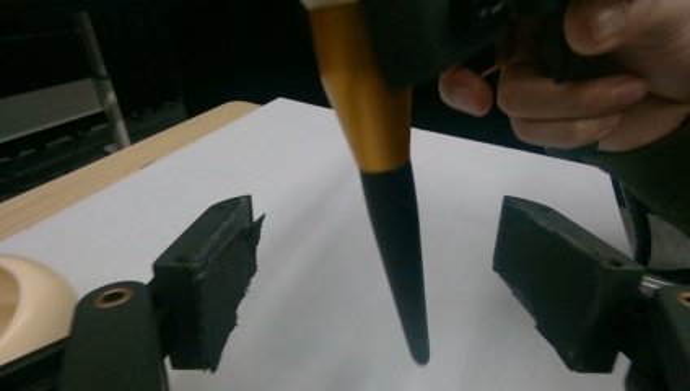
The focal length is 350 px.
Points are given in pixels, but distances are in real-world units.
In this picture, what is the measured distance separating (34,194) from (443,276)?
1.436 feet

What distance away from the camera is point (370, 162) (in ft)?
0.339

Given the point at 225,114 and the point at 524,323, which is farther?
the point at 225,114

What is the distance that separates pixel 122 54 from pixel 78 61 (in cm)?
41.9

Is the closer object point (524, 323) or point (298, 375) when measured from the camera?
point (298, 375)

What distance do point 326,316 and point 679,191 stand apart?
0.218 meters

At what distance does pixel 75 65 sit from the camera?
1.519 metres

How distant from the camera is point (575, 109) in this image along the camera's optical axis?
5.85 inches

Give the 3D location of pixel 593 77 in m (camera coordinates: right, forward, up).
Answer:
(0.104, 0.147, 0.050)

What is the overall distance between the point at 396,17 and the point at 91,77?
74.53 inches

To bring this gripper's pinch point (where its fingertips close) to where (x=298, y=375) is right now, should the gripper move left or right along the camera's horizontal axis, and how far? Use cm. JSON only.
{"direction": "left", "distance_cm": 3.8}

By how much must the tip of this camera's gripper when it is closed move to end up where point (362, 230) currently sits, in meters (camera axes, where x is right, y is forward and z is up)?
(0.006, 0.220, -0.025)

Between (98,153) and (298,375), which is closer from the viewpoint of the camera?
(298,375)

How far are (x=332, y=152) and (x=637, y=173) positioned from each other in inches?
12.73

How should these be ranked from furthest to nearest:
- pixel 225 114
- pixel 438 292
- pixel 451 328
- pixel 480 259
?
pixel 225 114 > pixel 480 259 > pixel 438 292 > pixel 451 328

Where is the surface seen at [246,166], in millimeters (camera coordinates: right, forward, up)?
(-116, 416, 34)

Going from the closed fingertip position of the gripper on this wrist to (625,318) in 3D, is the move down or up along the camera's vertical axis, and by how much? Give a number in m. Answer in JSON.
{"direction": "down", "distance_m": 0.017}

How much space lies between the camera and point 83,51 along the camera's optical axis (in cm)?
147.4

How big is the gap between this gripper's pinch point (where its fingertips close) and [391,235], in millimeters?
8

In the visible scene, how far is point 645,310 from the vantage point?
0.069 metres

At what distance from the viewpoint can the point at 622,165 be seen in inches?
7.20

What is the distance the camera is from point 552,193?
1.335ft

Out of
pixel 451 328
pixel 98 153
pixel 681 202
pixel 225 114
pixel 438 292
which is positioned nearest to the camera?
pixel 681 202

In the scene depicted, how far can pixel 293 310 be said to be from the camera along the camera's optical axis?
0.843 feet

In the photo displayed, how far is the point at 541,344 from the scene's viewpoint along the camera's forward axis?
246mm

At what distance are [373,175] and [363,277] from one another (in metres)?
0.194

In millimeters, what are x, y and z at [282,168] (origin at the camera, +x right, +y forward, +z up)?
(-74, 417, 32)
